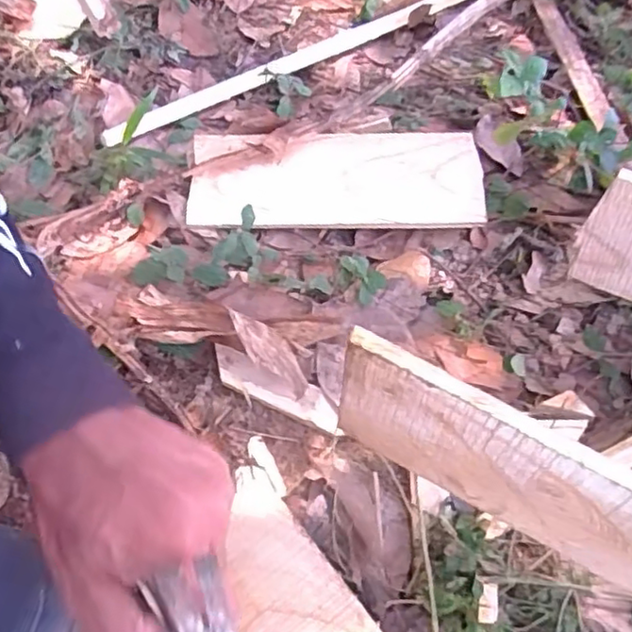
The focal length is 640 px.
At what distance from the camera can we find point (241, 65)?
80.3cm

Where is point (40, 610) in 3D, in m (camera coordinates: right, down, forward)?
(-0.184, 0.197, 0.429)

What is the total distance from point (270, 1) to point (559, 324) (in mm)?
587

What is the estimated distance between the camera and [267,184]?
2.215 feet

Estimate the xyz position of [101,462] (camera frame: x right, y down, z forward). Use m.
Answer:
(-0.092, 0.063, 0.275)

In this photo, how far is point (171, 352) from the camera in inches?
23.11

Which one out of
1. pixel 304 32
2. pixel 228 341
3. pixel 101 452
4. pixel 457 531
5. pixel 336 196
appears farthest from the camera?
pixel 304 32

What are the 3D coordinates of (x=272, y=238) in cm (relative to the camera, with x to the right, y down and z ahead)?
(-4.5, -7.9, 65.4)

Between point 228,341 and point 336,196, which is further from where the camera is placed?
point 336,196

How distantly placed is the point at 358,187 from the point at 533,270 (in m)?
0.198

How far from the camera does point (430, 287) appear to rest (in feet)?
2.071

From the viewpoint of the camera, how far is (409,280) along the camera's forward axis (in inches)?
24.66

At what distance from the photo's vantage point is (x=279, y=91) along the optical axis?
750 mm

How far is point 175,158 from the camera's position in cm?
68.9

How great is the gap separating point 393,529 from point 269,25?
66.3 centimetres

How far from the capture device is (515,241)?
2.214 ft

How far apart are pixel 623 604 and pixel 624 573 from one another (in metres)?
0.078

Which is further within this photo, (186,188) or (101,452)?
(186,188)

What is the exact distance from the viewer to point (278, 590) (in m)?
0.463

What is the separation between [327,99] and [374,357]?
475mm

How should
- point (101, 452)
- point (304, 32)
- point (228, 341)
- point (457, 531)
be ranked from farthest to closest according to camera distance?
point (304, 32), point (228, 341), point (457, 531), point (101, 452)

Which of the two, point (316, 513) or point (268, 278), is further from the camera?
point (268, 278)

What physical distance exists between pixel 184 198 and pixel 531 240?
0.368 meters
